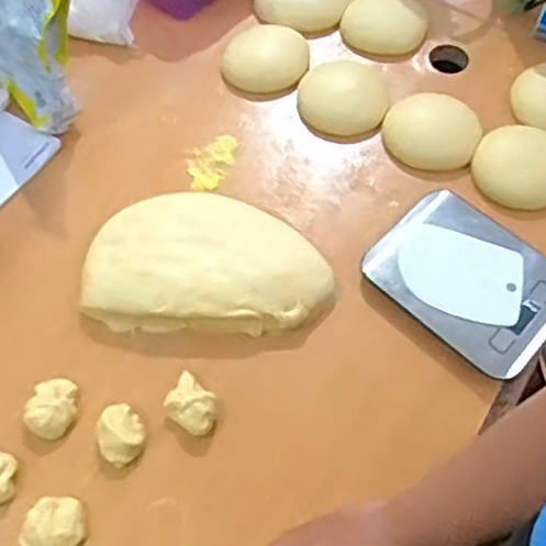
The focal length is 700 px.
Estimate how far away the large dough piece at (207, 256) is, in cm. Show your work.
Edges: (81, 272), (335, 280)
Actual span ≈ 24.8 cm
Span in the image = sqrt((335 - 81)^2 + (280 - 272)^2) = 254 px
Depth = focal length * actual span / span in the image = 700 * 24.8 / 254 = 68.3 cm
